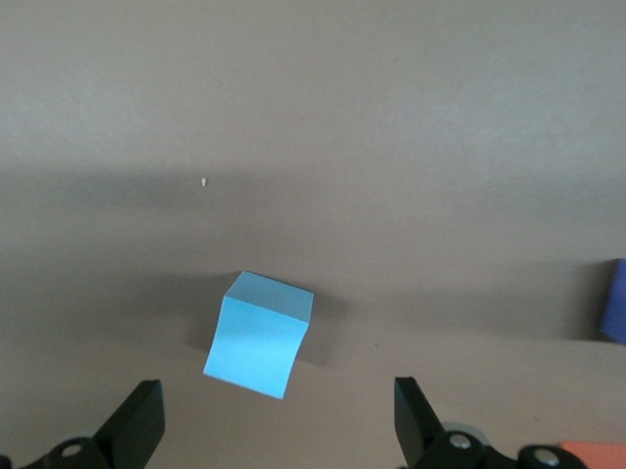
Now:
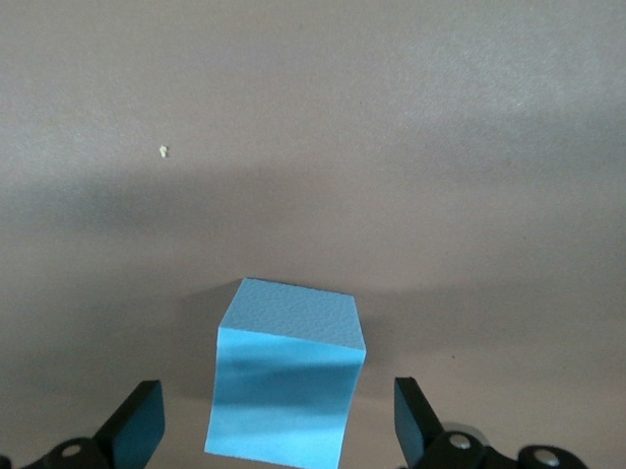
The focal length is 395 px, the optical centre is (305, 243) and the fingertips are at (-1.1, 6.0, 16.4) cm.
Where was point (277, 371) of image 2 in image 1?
[253, 327]
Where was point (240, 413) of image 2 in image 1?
[227, 351]
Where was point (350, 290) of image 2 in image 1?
[313, 289]
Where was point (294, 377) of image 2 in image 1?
[264, 333]
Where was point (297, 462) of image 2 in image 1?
[257, 386]
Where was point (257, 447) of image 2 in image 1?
[234, 374]
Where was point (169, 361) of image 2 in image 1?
[178, 323]
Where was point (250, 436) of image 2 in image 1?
[231, 367]
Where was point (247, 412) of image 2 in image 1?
[232, 351]
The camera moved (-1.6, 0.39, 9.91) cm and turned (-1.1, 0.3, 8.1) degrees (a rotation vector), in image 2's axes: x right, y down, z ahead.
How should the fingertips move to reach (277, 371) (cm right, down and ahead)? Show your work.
Match in image 1: (253, 327)
Lens distortion: small
With the camera's turn undone = (253, 327) rotated by (1.1, -0.3, -8.1) degrees = (263, 326)
Disparity in y = 326 - 371 = -45 px
Pixels from centre = 326 - 243 = 83 px
Depth = (focal length * move down - pixels from centre * move ahead) / disparity = (395 * 0.39 - 83 * 9.91) / (-45) = (154.05 - 822.53) / (-45) = -668.48 / (-45) = 14.9 cm
Right of the camera = (x - centre x) * depth / focal length = (277 - 305) * 14.9 / 395 = -1.1 cm
Down from the camera = (y - centre y) * depth / focal length = (371 - 243) * 14.9 / 395 = 4.8 cm
Offset = (right, down, depth) - fingertips = (-1.1, 4.8, 14.9) - (-1.1, 6.0, 16.4) = (0.0, -1.2, -1.5) cm
Between the fingers? maybe
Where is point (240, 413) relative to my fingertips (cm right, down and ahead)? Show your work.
Match in image 1: (227, 351)
Lens distortion: small
With the camera's turn undone = (227, 351) rotated by (1.1, -0.3, -8.1) degrees = (241, 353)
Disparity in y = 353 - 413 = -60 px
Pixels from centre = 353 - 243 = 110 px
Depth = (focal length * move down - pixels from centre * move ahead) / disparity = (395 * 0.39 - 110 * 9.91) / (-60) = (154.05 - 1090.1) / (-60) = -936.05 / (-60) = 15.6 cm
Right of the camera = (x - centre x) * depth / focal length = (240 - 305) * 15.6 / 395 = -2.6 cm
Down from the camera = (y - centre y) * depth / focal length = (413 - 243) * 15.6 / 395 = 6.7 cm
Offset = (right, down, depth) - fingertips = (-2.6, 6.7, 15.6) - (-1.1, 6.0, 16.4) = (-1.5, 0.7, -0.8) cm
Between the fingers? yes
